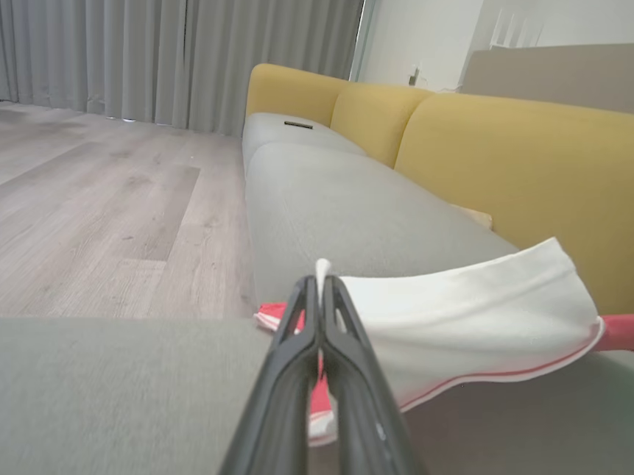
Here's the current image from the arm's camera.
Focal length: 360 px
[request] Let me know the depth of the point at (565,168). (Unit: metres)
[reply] about 0.79 m
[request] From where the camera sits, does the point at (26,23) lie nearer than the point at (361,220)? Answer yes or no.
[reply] no
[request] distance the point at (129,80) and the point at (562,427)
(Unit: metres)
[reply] about 3.77 m
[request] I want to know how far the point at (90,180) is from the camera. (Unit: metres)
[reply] about 1.67 m
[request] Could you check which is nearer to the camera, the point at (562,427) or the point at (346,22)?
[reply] the point at (562,427)
